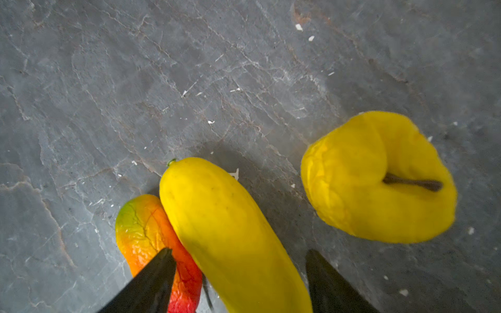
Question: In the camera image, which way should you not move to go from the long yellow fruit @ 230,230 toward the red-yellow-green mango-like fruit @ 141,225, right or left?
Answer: right

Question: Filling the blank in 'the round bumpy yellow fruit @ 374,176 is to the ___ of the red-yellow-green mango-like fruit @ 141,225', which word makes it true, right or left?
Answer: right

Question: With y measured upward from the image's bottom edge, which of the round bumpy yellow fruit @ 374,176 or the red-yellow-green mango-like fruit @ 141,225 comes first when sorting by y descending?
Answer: the round bumpy yellow fruit

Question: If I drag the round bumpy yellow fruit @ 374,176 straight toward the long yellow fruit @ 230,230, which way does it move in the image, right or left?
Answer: left

